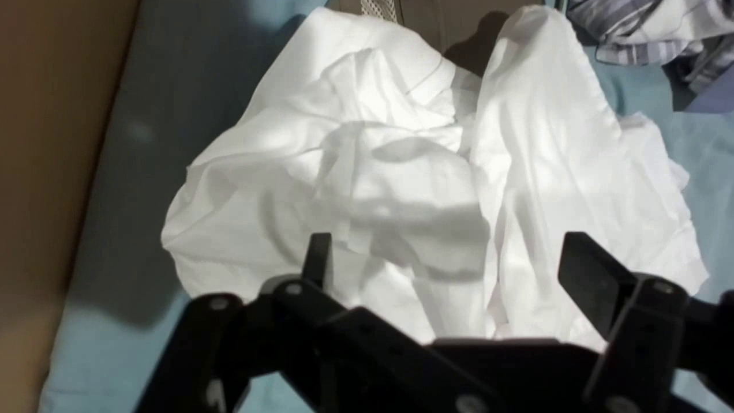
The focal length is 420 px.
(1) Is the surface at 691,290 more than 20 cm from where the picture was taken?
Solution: yes
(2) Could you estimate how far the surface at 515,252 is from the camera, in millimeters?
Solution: 255 mm
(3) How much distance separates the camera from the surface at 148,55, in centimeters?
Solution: 28.8 cm
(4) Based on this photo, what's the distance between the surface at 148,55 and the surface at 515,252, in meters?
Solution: 0.273 m
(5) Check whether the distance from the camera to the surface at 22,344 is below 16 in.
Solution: yes
